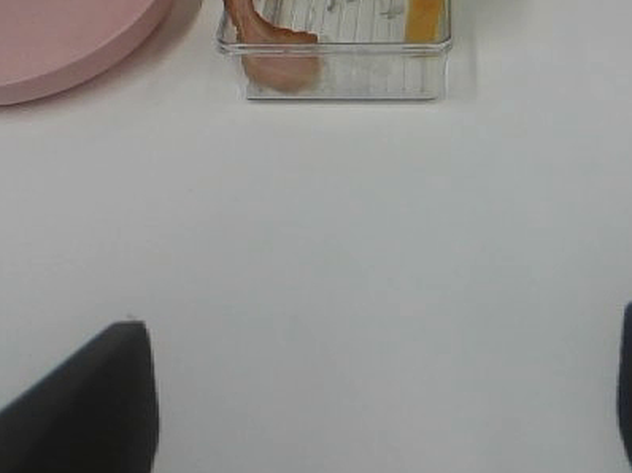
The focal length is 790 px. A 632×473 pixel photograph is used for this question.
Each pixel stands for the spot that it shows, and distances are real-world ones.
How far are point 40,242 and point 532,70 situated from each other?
0.294 m

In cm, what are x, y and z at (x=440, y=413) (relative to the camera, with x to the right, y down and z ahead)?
(5.5, 7.7, 35.4)

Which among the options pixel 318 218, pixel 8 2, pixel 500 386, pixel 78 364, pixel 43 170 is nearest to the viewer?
pixel 78 364

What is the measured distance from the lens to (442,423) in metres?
0.351

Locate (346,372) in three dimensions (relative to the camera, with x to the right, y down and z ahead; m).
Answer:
(0.014, 0.062, 0.370)

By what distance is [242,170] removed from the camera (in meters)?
0.446

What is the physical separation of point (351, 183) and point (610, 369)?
0.531 ft

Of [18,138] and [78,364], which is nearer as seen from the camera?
[78,364]

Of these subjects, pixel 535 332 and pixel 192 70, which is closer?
pixel 535 332

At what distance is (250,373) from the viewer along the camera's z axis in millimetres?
376

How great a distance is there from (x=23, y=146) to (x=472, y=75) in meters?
0.267

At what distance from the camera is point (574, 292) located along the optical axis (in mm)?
378

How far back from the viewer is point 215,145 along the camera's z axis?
18.08 inches

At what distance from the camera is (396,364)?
36.9 cm

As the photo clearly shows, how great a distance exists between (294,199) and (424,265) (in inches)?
3.23

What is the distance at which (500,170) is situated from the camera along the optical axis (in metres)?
0.425

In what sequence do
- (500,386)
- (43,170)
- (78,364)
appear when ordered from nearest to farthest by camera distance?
(78,364) < (500,386) < (43,170)

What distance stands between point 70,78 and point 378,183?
19.7cm

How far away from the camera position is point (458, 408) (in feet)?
1.162

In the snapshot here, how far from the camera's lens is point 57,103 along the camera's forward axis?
0.492 metres

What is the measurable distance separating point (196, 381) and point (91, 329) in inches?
2.44

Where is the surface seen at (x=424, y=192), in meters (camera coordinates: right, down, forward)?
(0.058, -0.023, 0.422)

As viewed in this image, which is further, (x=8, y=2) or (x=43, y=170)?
(x=8, y=2)
